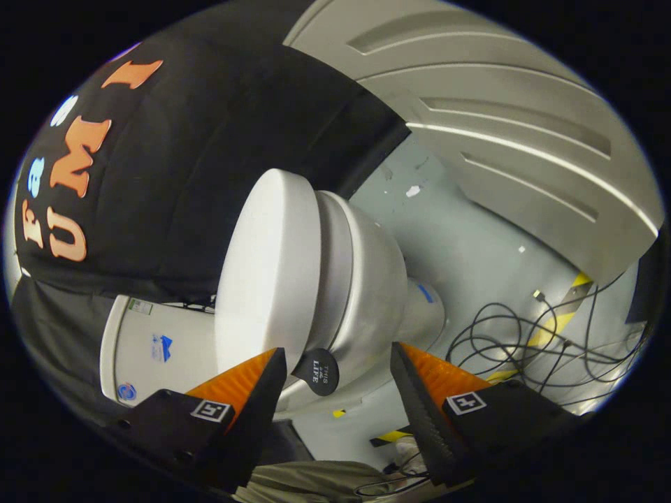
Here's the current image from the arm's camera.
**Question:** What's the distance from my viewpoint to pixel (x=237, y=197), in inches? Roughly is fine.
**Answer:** It's roughly 32 in from the lens.

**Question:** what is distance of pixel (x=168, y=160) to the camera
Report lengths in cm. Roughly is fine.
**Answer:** Around 60 cm.

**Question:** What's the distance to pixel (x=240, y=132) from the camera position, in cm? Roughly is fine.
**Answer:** 65 cm.

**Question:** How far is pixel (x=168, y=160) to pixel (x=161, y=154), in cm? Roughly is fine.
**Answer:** The distance is about 4 cm.

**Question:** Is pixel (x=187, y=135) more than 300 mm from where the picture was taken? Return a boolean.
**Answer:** True

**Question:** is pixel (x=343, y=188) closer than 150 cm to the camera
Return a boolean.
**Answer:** True

